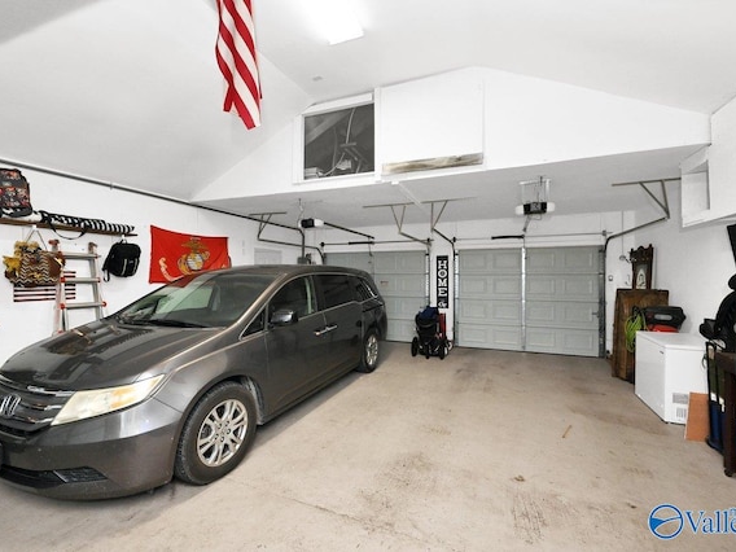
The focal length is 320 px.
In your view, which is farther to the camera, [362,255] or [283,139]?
[362,255]

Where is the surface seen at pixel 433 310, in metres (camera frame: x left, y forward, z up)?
(-1.14, 5.50, -0.60)

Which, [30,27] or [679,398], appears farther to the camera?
[679,398]

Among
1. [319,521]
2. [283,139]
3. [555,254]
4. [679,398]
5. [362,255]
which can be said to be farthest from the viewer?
[362,255]

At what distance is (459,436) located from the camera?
2.78m

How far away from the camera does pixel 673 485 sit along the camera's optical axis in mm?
2116

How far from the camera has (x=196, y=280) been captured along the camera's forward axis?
3.18 meters

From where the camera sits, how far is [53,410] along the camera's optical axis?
1.75 m

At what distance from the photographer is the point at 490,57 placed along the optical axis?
3060 mm

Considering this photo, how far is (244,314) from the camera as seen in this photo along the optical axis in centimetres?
253

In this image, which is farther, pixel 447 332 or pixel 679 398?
pixel 447 332

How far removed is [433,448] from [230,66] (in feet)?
11.4

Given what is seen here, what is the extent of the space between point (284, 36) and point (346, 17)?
0.72 metres

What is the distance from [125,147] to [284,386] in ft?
10.5

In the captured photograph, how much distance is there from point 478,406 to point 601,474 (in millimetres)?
1292

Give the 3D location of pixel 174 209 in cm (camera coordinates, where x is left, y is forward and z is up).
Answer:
(290, 473, 100)

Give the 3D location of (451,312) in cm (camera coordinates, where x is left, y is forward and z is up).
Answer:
(-173, 653, -76)

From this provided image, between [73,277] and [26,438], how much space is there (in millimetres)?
2507

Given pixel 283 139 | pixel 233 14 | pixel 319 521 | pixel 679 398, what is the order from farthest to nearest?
pixel 283 139
pixel 679 398
pixel 233 14
pixel 319 521

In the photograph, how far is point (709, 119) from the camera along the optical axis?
2728mm

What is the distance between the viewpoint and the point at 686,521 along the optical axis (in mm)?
1798

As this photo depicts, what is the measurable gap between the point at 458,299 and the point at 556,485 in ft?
14.8

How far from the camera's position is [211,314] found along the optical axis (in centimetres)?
263
